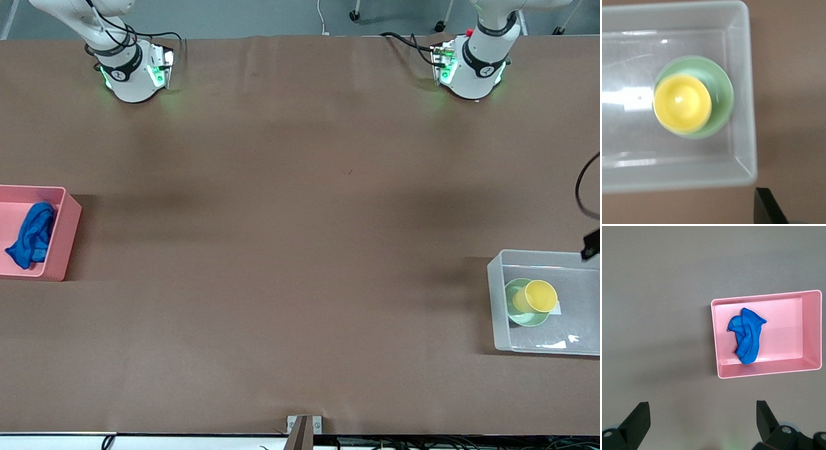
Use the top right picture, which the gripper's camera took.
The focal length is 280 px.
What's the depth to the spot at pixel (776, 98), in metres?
Around 0.481 metres.

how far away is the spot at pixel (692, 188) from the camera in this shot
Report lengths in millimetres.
Around 471 millimetres.

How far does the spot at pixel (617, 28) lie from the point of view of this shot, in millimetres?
Around 430 millimetres.

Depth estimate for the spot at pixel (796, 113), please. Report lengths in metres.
Around 0.486 metres.

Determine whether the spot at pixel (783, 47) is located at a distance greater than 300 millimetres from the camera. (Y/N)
Y.

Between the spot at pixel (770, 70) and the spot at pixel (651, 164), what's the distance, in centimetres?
Around 25.1 centimetres.

